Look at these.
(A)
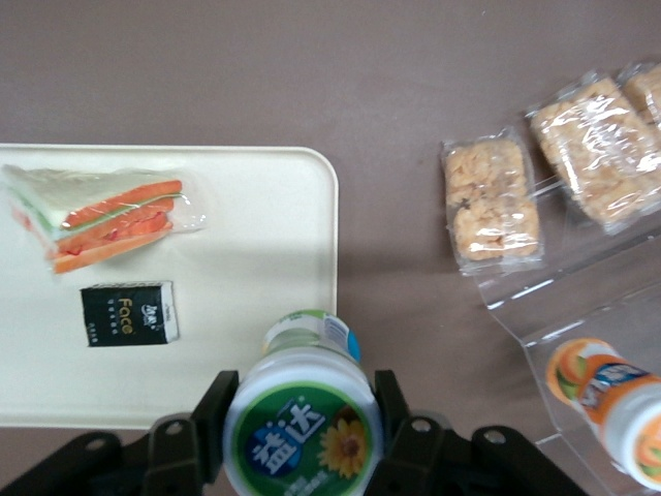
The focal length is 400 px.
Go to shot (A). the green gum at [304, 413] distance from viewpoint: 5.1 inches
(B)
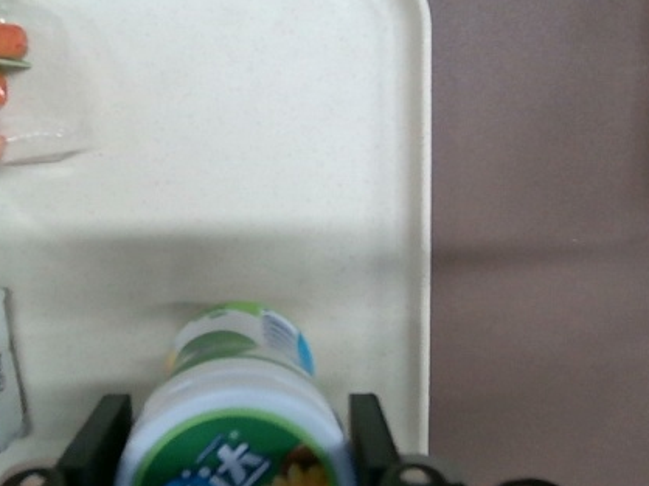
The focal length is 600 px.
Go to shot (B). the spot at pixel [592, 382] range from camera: 9.5 inches
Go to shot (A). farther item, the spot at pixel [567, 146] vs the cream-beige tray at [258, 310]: the cream-beige tray at [258, 310]
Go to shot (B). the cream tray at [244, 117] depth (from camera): 8.3 inches
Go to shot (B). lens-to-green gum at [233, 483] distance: 5.2 inches
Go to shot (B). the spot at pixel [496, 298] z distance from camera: 9.2 inches
